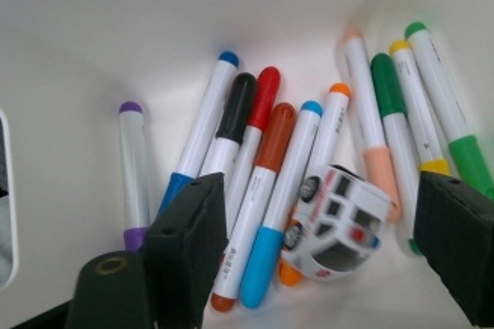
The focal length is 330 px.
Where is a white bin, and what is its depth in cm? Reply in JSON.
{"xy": [80, 52], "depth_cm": 17.5}
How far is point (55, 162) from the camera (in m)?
0.17
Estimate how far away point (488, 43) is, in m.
0.18
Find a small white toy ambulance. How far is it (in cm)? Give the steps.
Location: (331, 242)
Edge pixels: (318, 279), (354, 176)
Apparent span = √((354 − 318)² + (279 − 176)²) = 109 px
Actual span ≈ 6.1 cm
Distance = focal length × actual span ÷ apparent span = 330 × 6.1 ÷ 109 = 18.5 cm
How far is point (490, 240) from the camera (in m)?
0.07
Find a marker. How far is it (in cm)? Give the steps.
Location: (278, 132)
Edge pixels: (218, 310), (287, 104)
Apparent span = √((287 − 218)² + (310 − 104)²) = 217 px
Actual span ≈ 13.4 cm
Distance = focal length × actual span ÷ apparent span = 330 × 13.4 ÷ 217 = 20.4 cm
